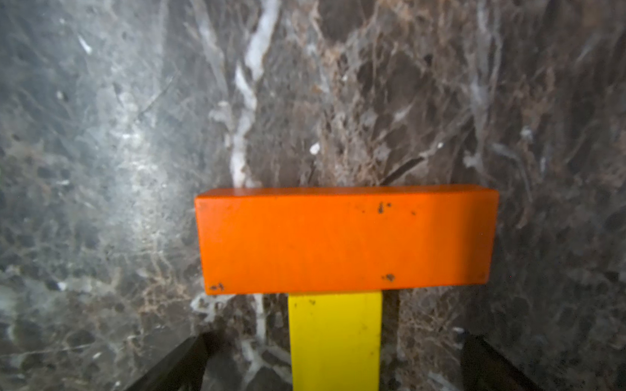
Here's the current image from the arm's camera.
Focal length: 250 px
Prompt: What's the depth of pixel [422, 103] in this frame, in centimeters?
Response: ~8.1 centimeters

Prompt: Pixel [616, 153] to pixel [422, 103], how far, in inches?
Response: ~2.8 inches

